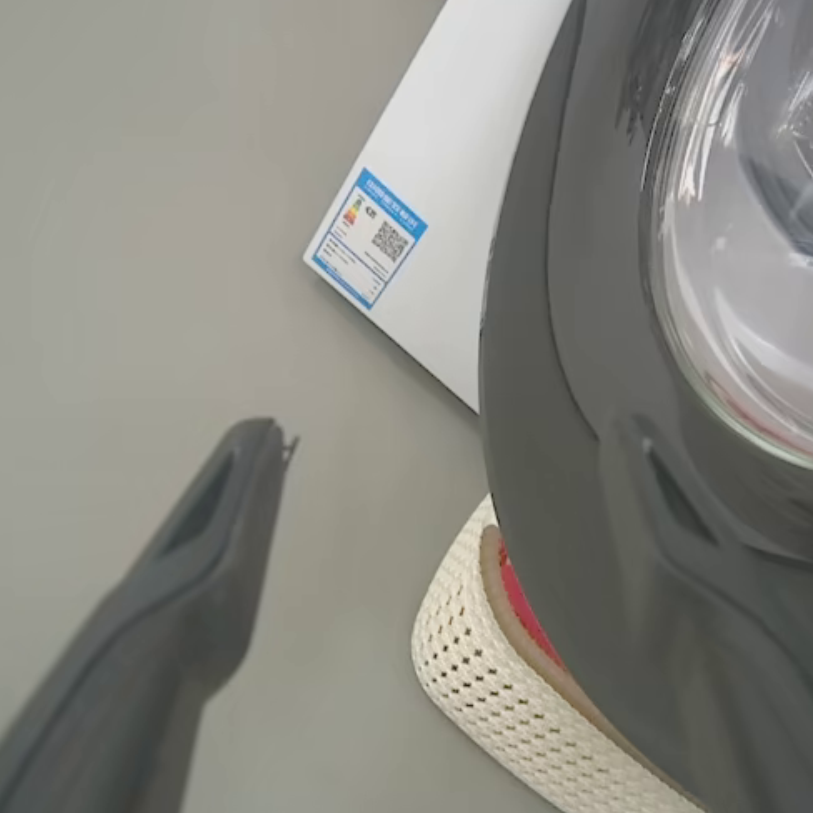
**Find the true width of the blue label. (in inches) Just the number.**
2.5

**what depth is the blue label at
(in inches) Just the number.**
24.1

